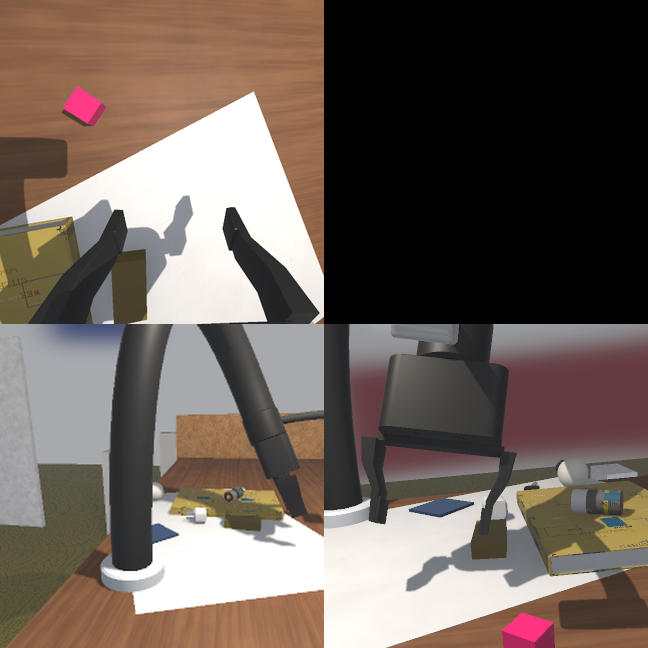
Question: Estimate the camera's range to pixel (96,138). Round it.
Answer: About 7 inches

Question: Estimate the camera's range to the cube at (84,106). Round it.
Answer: About 6 inches

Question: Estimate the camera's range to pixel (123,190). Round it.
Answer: About 7 inches

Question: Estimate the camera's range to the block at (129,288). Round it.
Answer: About 7 inches

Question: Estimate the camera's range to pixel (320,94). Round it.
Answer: About 8 inches

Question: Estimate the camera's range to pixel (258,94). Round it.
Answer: About 7 inches

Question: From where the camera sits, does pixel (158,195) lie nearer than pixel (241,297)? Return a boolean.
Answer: True

